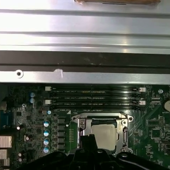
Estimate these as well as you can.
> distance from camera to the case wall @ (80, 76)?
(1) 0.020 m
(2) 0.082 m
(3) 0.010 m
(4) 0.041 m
2
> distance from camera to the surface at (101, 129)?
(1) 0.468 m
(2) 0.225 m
2
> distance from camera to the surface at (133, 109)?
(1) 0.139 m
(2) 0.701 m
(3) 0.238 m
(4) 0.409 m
3
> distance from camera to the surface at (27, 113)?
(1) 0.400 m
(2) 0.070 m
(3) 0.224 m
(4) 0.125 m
3
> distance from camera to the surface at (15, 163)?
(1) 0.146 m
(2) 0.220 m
2
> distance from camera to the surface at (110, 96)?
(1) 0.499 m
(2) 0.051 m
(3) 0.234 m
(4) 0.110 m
3
